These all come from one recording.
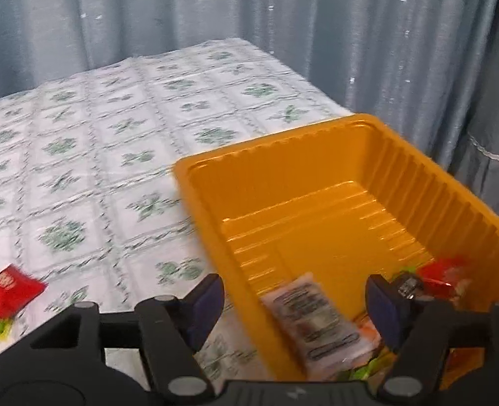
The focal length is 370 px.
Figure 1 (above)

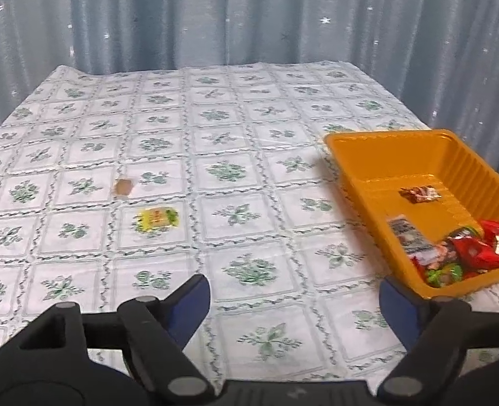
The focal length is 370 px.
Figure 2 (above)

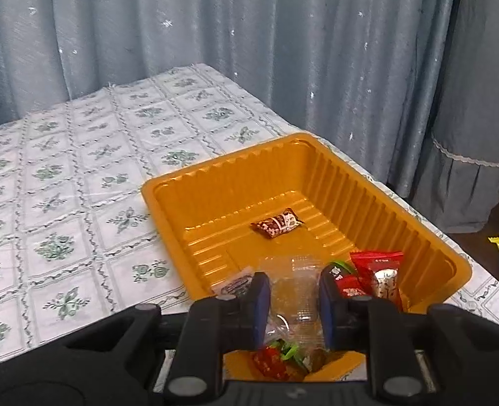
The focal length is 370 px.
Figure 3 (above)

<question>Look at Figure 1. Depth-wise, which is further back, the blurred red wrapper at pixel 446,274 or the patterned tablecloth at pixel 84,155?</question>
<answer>patterned tablecloth</answer>
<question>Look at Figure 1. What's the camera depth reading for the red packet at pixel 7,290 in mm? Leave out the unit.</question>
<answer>262</answer>
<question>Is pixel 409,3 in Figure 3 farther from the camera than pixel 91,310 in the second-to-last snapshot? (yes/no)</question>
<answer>Yes.</answer>
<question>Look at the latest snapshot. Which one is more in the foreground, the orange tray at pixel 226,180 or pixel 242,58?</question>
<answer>orange tray at pixel 226,180</answer>
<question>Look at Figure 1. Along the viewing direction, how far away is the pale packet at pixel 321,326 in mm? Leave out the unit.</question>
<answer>231</answer>
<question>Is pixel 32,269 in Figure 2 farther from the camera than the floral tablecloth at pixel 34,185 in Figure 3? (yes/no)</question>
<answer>No.</answer>
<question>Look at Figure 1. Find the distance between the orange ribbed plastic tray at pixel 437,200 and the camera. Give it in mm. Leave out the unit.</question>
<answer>299</answer>
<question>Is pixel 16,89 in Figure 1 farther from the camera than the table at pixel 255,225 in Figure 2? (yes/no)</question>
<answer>Yes.</answer>
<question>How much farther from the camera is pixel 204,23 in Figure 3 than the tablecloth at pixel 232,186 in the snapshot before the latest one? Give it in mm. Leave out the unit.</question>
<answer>331</answer>
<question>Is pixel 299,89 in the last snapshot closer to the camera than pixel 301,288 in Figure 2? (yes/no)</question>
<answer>No.</answer>
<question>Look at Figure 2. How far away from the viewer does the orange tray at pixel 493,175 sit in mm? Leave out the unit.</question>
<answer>410</answer>
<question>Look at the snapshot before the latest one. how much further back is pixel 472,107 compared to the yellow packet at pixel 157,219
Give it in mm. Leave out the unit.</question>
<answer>771</answer>
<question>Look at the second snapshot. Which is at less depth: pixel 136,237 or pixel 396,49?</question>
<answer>pixel 136,237</answer>
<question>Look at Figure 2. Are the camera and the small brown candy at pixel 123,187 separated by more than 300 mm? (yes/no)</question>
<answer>Yes.</answer>
